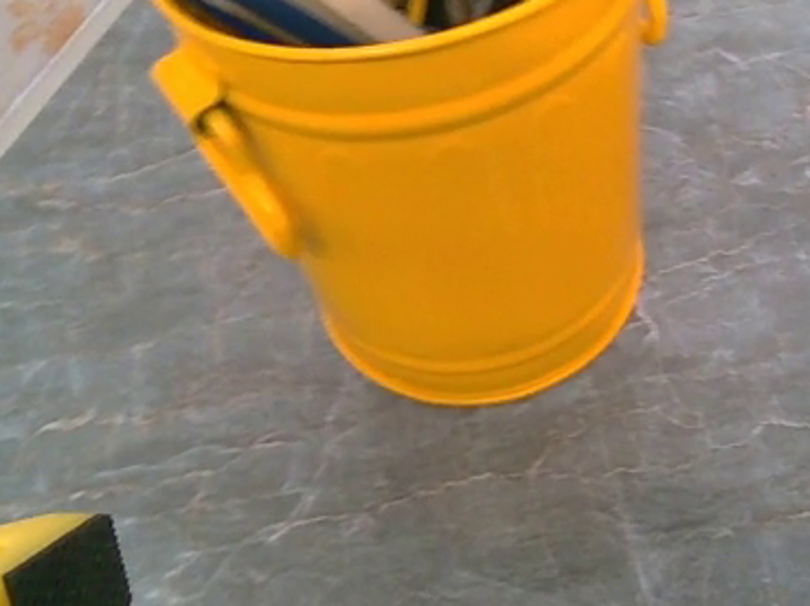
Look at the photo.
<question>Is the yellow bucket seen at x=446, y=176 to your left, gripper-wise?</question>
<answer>yes</answer>
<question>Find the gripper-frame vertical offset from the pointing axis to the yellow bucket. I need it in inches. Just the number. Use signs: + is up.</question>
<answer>0.6</answer>
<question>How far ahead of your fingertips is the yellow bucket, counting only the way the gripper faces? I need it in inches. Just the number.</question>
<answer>3.0</answer>
